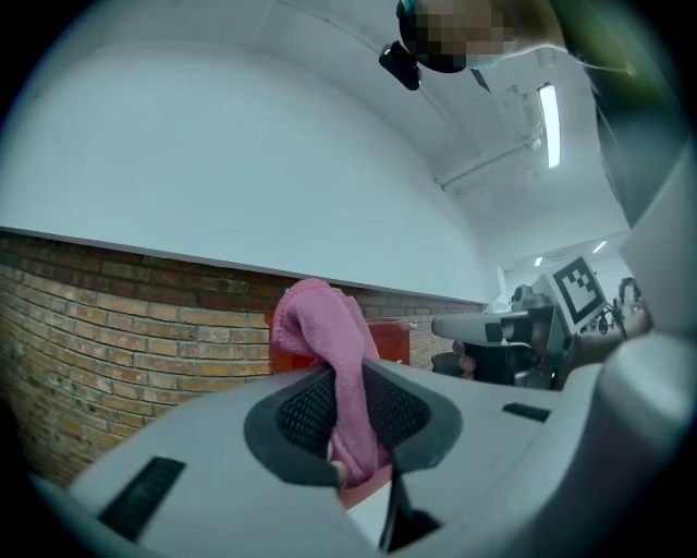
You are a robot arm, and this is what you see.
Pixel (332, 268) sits 24.3in from the camera.
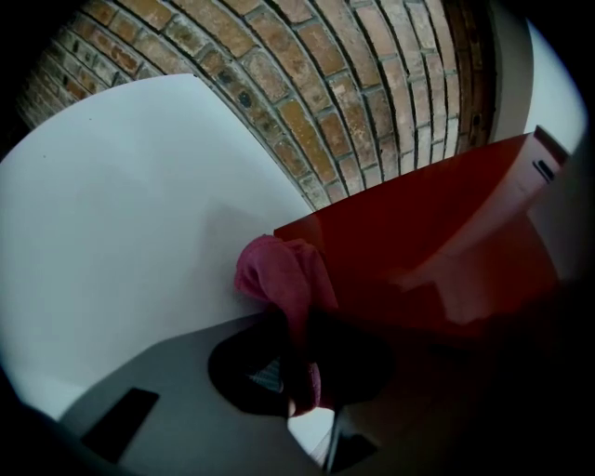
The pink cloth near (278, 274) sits 4.0in from the camera.
